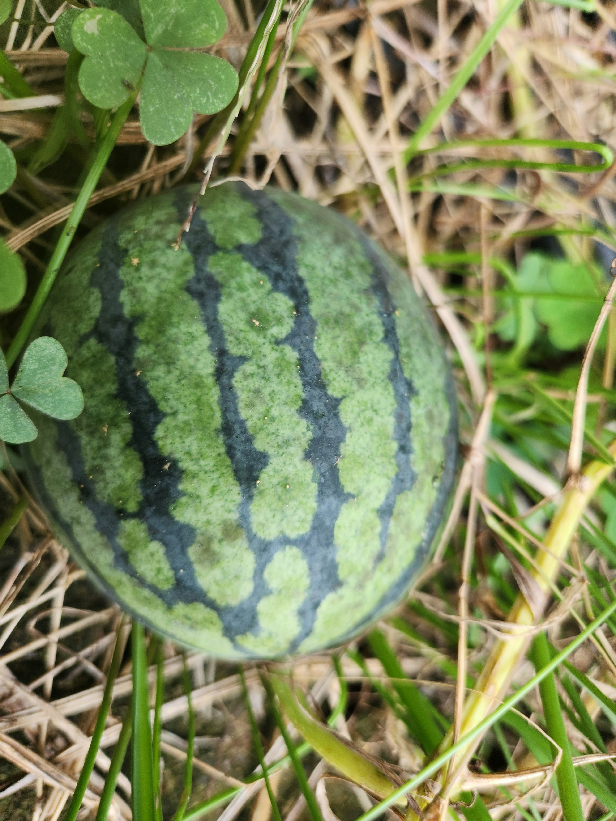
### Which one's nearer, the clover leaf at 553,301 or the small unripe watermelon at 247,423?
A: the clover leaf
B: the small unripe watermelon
B

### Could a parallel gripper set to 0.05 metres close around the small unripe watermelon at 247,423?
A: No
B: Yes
A

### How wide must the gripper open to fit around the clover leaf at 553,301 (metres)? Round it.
0.03 metres

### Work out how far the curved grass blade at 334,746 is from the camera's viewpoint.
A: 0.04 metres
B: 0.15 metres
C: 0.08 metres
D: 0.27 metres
B

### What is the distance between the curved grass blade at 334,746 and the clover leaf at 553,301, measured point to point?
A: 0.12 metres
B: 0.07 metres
A

